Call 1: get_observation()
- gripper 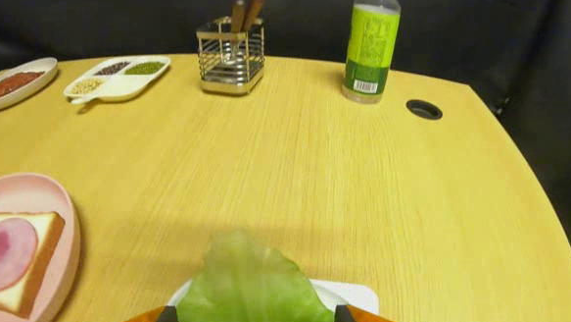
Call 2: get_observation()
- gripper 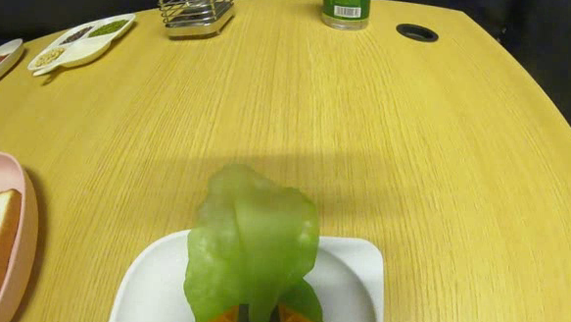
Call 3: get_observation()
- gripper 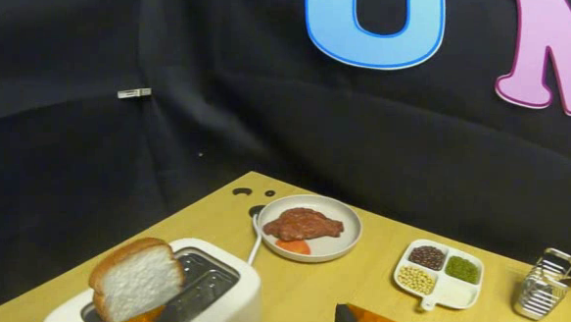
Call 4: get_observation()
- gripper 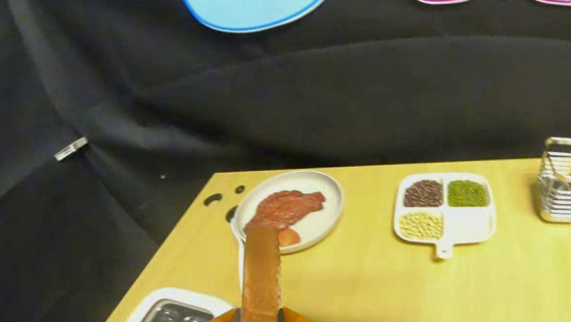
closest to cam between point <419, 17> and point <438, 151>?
point <419, 17>

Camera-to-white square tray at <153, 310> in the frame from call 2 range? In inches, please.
around 5.7 inches

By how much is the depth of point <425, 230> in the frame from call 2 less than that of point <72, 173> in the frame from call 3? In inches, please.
22.5 inches

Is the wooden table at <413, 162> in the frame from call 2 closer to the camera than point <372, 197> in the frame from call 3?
yes

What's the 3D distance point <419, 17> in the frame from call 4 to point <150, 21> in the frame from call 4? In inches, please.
around 21.3 inches

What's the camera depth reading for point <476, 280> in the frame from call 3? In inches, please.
around 17.7 inches

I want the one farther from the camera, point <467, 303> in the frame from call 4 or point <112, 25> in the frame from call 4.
point <112, 25> in the frame from call 4

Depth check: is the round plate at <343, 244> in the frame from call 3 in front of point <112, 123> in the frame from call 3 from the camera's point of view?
yes

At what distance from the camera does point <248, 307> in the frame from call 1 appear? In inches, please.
around 6.1 inches

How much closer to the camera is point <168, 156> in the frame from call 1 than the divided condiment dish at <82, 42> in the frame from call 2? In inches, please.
2.6 inches

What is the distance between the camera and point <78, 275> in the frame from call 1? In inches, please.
around 7.8 inches

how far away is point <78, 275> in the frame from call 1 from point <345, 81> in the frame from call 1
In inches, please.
around 16.4 inches

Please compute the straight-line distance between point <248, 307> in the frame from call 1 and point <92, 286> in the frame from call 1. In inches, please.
around 5.2 inches

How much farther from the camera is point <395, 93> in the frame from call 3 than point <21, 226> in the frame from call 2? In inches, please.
18.4 inches

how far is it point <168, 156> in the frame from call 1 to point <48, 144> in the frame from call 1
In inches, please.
around 7.4 inches

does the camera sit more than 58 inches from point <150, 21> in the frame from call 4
no

